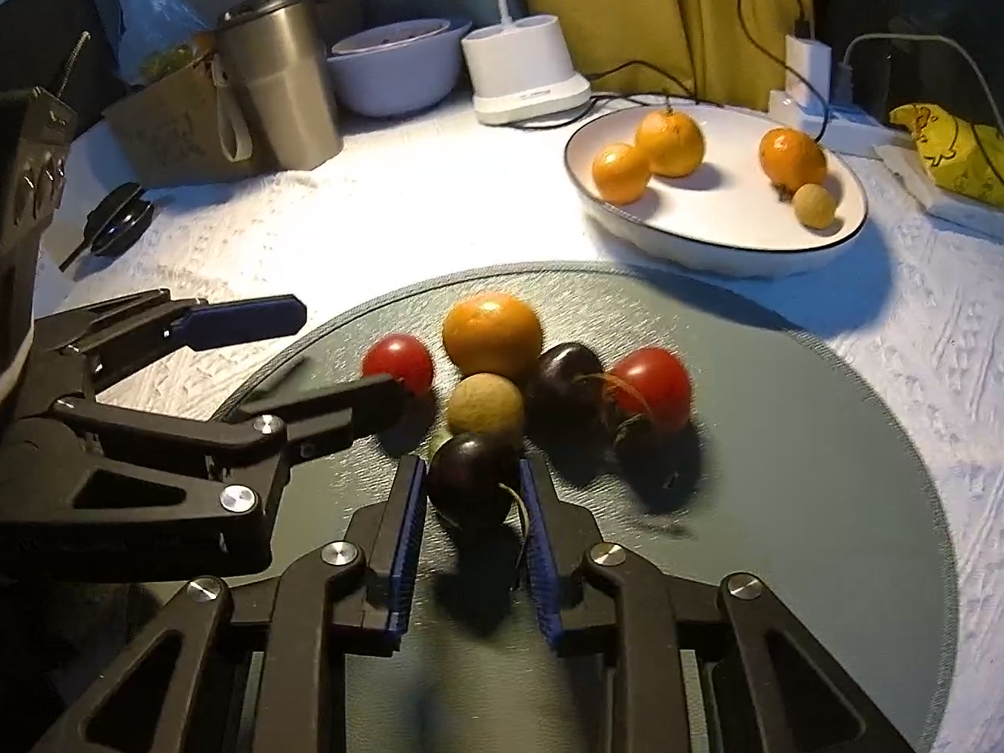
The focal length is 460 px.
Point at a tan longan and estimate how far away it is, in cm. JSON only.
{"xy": [485, 410], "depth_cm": 13.7}
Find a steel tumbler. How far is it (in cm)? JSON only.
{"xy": [278, 83], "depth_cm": 29.1}
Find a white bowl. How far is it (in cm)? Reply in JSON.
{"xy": [396, 64], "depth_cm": 33.3}
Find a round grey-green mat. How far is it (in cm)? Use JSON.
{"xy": [811, 494], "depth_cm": 11.2}
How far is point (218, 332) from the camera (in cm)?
16.6
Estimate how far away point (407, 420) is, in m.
0.167
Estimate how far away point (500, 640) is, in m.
0.109
